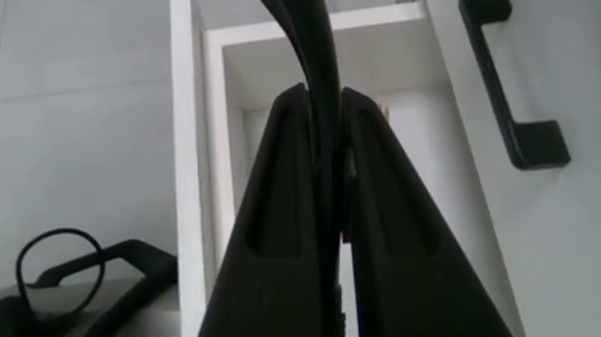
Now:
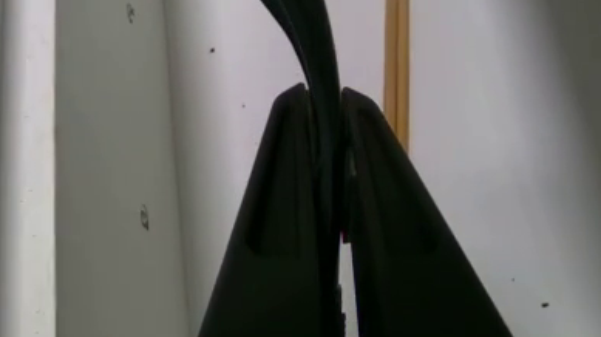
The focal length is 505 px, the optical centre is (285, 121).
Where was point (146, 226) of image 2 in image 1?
hidden
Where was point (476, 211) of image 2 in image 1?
hidden
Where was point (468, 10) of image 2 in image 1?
[421, 160]
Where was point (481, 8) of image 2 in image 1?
[428, 160]
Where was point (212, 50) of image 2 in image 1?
hidden
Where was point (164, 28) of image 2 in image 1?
[247, 167]
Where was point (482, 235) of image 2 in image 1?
hidden
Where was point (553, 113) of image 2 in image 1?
[467, 222]
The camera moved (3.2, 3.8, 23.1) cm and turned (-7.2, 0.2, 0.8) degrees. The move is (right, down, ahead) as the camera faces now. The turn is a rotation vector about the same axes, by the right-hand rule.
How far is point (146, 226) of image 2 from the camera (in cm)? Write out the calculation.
Same point in image 1: hidden, so can't triangulate
Depth by eye: about 22.0 cm
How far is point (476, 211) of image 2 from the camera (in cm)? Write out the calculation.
Same point in image 1: hidden, so can't triangulate
Depth by eye: about 26.3 cm
